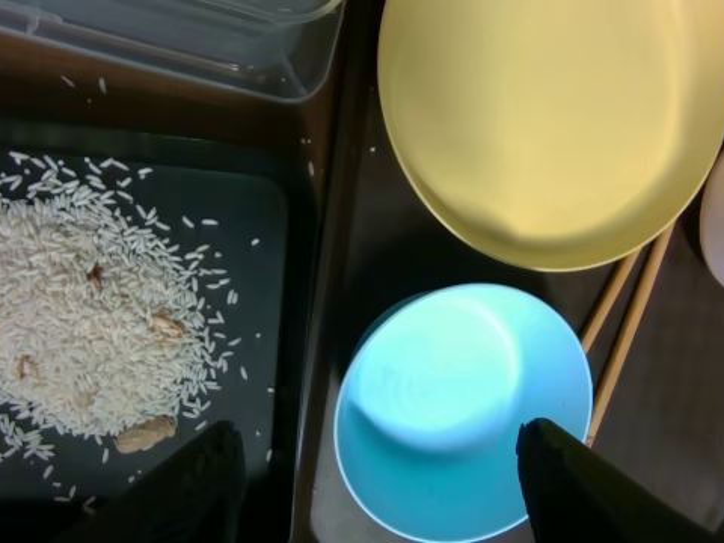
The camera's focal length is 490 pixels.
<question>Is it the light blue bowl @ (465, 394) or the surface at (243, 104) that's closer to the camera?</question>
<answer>the surface at (243, 104)</answer>
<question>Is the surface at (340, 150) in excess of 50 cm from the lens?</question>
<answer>no</answer>
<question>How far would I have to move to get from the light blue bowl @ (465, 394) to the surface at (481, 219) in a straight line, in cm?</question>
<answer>9.3 cm</answer>
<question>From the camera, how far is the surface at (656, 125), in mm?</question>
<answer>254 mm</answer>
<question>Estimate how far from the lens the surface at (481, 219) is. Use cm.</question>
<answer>24.8 cm</answer>
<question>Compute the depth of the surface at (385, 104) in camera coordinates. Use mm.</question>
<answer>219 mm</answer>
